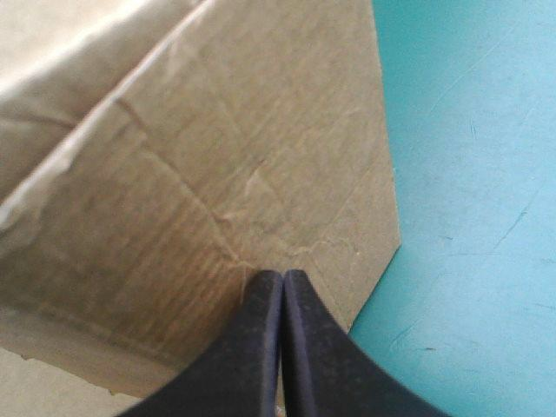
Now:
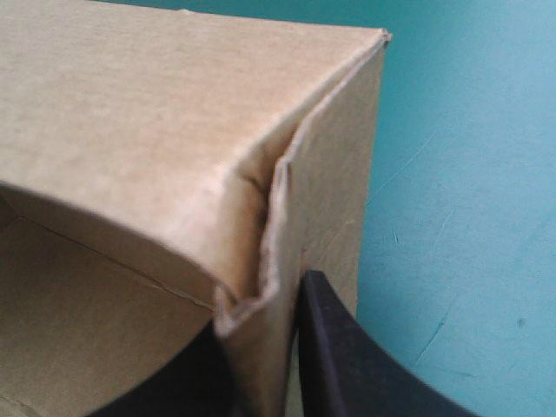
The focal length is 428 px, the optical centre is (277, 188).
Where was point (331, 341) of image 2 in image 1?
on the gripper
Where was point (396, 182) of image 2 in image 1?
[475, 73]
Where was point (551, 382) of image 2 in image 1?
out of view
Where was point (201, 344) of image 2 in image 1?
on the gripper
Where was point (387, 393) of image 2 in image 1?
on the gripper
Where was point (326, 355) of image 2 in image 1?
on the gripper
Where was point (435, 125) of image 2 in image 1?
[520, 13]
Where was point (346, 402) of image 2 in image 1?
on the gripper
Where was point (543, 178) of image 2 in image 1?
out of view
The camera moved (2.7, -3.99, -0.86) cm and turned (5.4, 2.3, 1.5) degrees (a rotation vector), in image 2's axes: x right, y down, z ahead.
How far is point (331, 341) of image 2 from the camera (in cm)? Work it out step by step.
In image 1: it moves with the camera, so can't triangulate
Depth ≈ 8.2 cm
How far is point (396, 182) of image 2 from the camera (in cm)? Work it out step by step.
In image 1: (475, 73)
Lens distortion: small
With the camera's turn undone = (475, 73) rotated by (-5.4, -2.3, -1.5) degrees = (448, 112)
Shift in y = 112 - 182 = -70 px
Pixels from centre = 112 - 188 = -76 px
Depth = (focal length · move down - pixels from centre · move ahead) / shift = (428 · (-3.99) - (-76) · (-0.86)) / (-70) = (-1707.72 - 65.36) / (-70) = -1773.08 / (-70) = 25.3 cm
